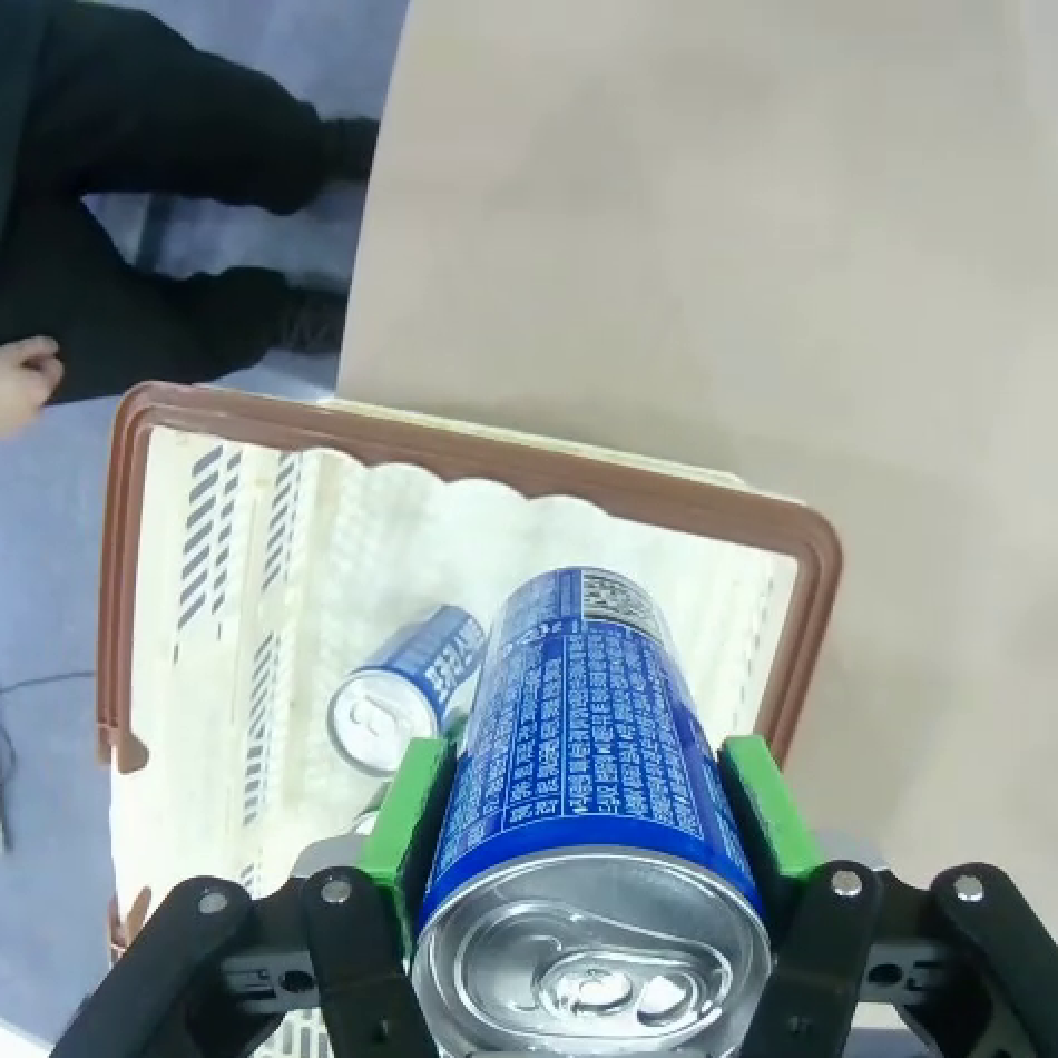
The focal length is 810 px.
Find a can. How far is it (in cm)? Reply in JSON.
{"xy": [393, 702], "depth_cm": 34.0}
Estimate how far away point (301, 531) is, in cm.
45.1
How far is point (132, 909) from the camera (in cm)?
30.6
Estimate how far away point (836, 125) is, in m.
0.39
